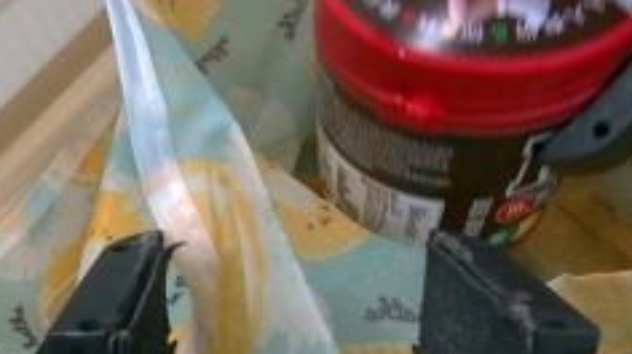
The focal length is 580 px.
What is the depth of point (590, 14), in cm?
10.5
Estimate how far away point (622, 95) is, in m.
0.108
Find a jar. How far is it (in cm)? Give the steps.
Position in the image: (448, 113)
Edges: (320, 77), (609, 77)
Apparent span = 609 - 320 = 289 px
True span: about 5.7 cm
Depth = focal length * true span / apparent span = 580 * 5.7 / 289 = 11.4 cm
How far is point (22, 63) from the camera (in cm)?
21.5
